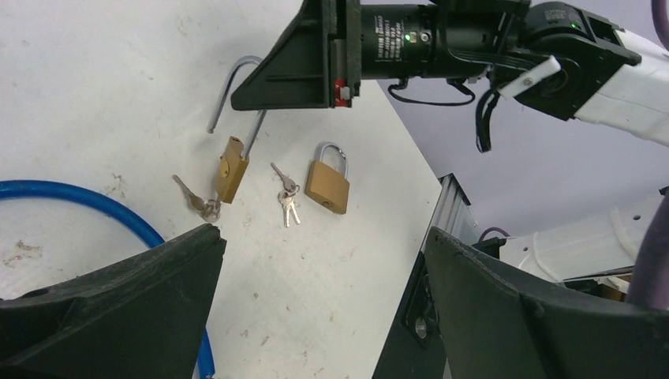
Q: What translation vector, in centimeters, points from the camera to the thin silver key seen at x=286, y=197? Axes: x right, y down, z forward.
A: (-5.5, 0.5, 41.3)
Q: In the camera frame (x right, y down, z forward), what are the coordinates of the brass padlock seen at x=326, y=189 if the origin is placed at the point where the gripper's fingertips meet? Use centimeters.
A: (-0.3, -2.3, 29.5)
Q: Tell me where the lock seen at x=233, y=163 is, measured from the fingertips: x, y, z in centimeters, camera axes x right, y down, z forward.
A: (-8.8, -4.5, 17.1)
